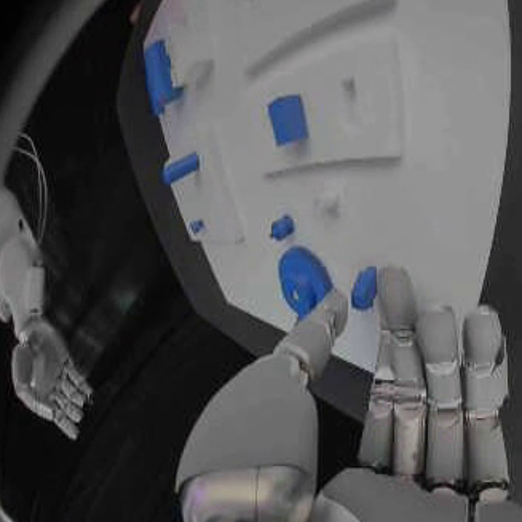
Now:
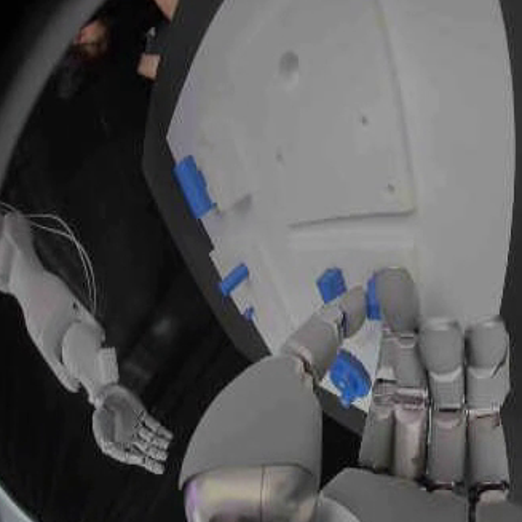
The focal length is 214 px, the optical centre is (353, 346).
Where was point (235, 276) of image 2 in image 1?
[182, 166]
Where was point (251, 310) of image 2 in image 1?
[200, 224]
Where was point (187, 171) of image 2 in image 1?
[156, 57]
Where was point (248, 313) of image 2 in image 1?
[196, 228]
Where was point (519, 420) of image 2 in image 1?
out of view
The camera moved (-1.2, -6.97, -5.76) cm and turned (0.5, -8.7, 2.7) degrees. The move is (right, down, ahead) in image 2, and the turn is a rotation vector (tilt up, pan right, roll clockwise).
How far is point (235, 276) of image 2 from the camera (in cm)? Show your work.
In image 1: (182, 166)
Lens distortion: too large to triangulate
Estimated depth ≈ 22.4 cm
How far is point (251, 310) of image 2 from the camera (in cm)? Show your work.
In image 1: (200, 224)
Lens distortion: too large to triangulate
Estimated depth ≈ 29.8 cm
